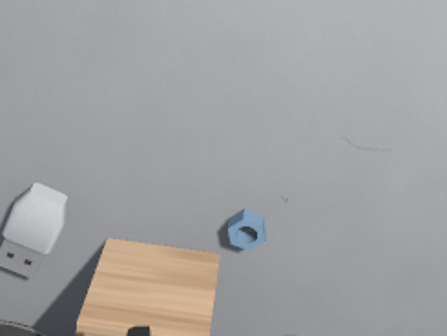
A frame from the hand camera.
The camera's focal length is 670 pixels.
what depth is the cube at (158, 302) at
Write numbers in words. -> Eighteen centimetres.
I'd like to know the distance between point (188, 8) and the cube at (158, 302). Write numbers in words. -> Eight centimetres.
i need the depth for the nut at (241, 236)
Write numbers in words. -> Nineteen centimetres.
